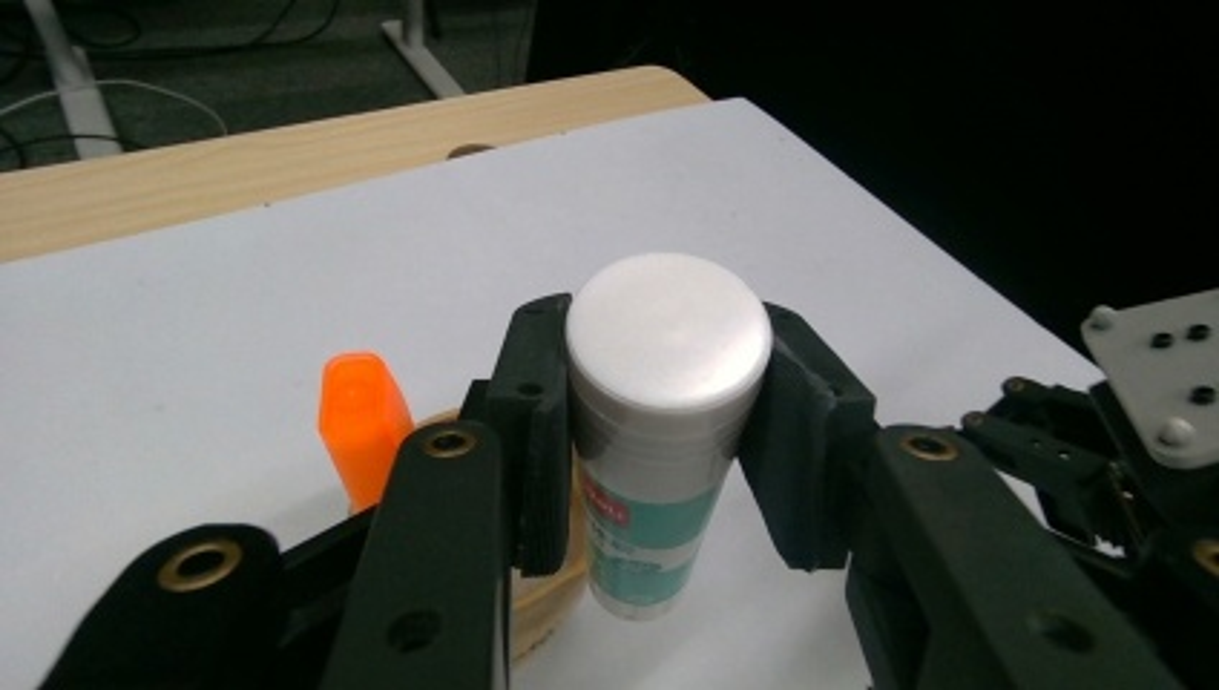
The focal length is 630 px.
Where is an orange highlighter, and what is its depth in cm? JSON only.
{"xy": [366, 424], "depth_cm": 13.3}
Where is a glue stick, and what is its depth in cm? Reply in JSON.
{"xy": [665, 317], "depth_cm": 9.6}
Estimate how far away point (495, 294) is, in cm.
33.7
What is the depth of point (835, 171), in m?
0.497
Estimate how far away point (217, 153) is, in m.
0.391
